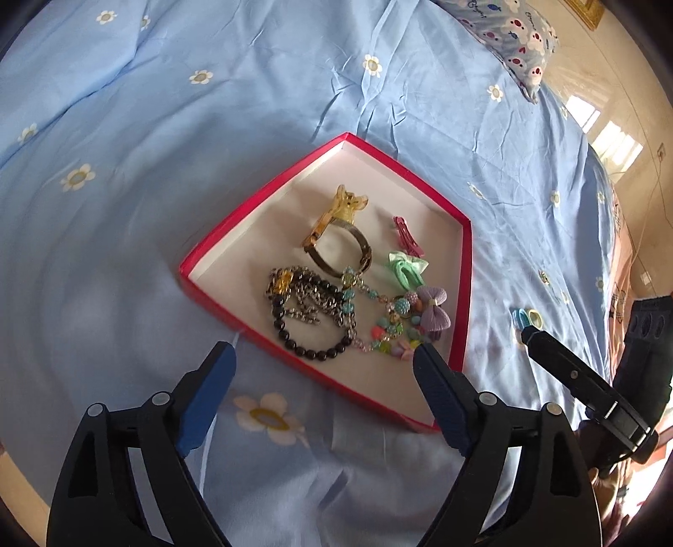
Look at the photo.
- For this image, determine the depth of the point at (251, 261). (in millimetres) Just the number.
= 188
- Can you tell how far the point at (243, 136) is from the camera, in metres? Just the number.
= 0.289
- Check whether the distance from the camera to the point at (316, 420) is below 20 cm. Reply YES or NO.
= YES
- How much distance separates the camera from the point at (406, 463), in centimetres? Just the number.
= 14.3
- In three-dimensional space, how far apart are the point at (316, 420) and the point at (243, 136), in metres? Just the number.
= 0.323
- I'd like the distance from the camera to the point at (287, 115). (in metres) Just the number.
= 0.367
